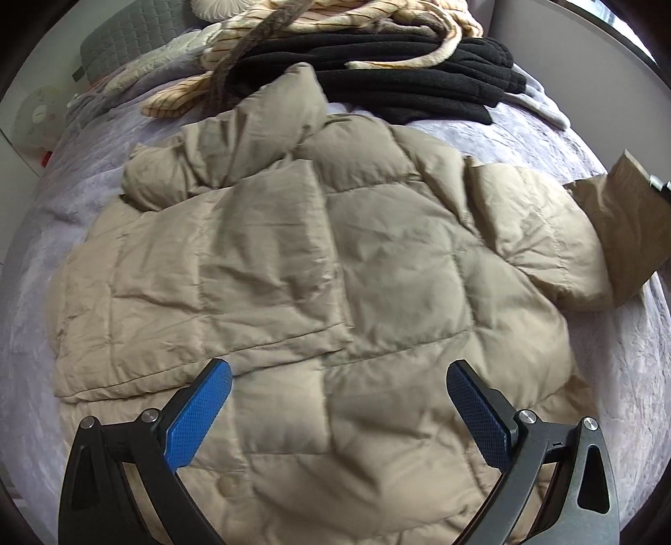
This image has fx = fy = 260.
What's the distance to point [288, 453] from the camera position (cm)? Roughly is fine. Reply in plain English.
Point [288, 453] lies at roughly 13 centimetres from the camera.
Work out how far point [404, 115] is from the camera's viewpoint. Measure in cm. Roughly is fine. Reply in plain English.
The range from the camera to point [404, 115] is 25 centimetres.
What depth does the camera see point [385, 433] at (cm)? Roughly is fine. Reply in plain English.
The camera sees point [385, 433] at a depth of 13 centimetres.
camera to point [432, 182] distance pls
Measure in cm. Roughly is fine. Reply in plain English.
Point [432, 182] sits 18 centimetres from the camera.
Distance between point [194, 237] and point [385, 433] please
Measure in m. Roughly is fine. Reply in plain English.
Between point [194, 237] and point [385, 433], the distance is 0.18 metres.
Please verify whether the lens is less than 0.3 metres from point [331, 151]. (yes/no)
yes
